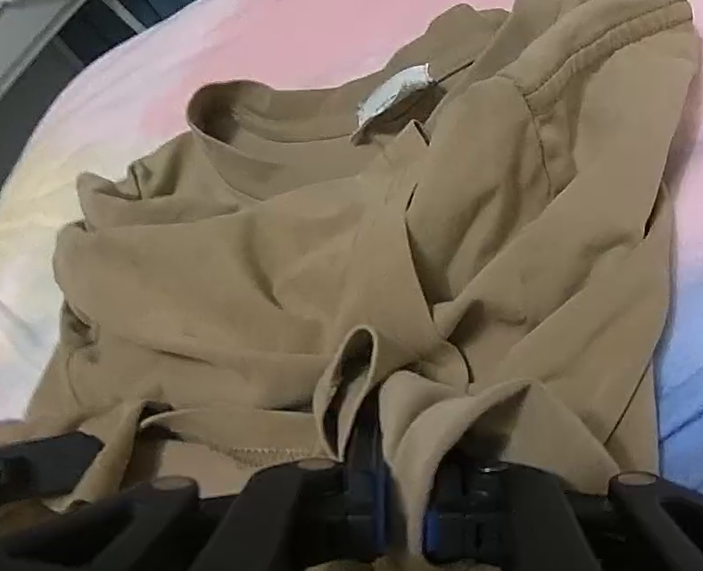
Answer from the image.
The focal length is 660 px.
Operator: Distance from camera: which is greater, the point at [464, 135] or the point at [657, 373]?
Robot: the point at [464, 135]
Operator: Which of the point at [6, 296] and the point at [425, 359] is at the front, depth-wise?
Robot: the point at [425, 359]
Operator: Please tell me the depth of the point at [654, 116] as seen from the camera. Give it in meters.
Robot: 0.175 meters
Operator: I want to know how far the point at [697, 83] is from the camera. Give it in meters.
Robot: 0.190 meters
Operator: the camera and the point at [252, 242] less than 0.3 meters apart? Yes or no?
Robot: yes
